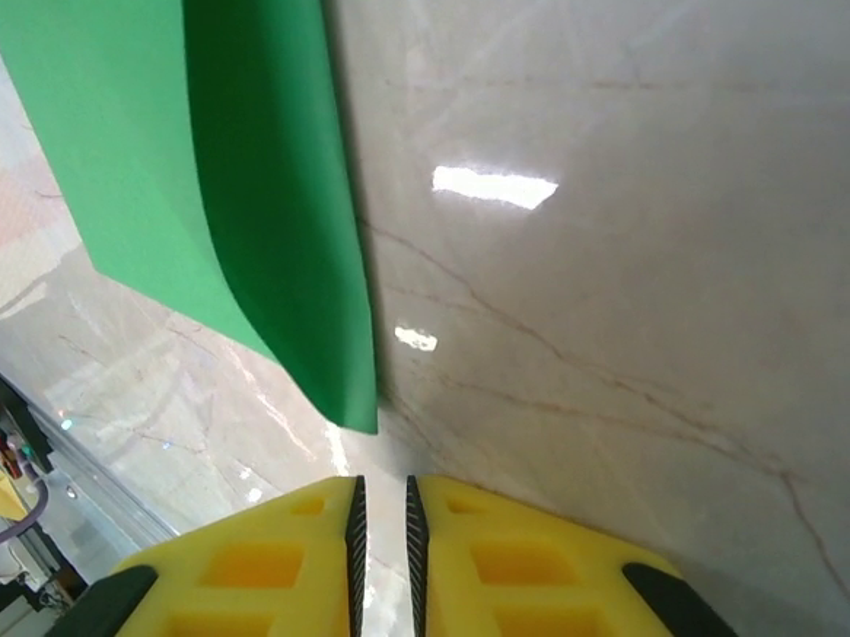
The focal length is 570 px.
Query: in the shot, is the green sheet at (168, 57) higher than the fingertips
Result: Yes.
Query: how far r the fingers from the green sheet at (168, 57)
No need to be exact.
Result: Roughly 3 inches.
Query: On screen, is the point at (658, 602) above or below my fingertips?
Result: Below.
